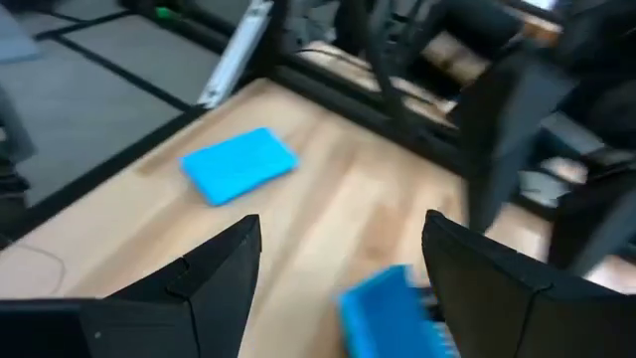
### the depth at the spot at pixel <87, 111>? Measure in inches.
Somewhere near 53.8 inches.

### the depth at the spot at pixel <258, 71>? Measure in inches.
Somewhere near 18.3 inches.

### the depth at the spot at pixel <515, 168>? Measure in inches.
Somewhere near 5.6 inches.

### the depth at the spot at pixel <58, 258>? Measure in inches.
Somewhere near 9.7 inches.

